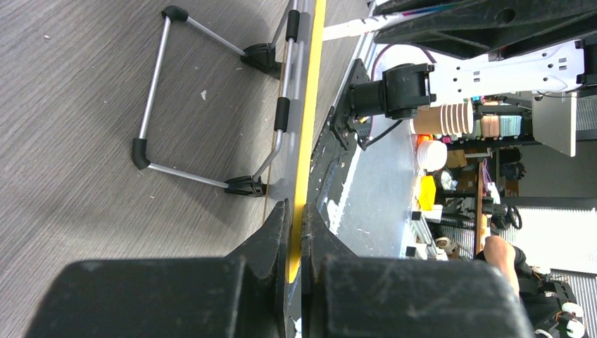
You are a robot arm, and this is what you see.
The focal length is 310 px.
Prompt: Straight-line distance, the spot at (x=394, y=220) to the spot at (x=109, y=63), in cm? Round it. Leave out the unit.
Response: 70

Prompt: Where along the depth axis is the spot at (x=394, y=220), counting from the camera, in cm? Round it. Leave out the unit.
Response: 78

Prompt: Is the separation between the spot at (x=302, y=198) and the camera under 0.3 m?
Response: yes

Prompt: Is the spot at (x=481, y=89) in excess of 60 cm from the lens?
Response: no

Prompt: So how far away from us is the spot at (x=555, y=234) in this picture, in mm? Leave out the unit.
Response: 3318

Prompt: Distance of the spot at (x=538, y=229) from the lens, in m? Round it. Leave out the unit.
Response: 3.39

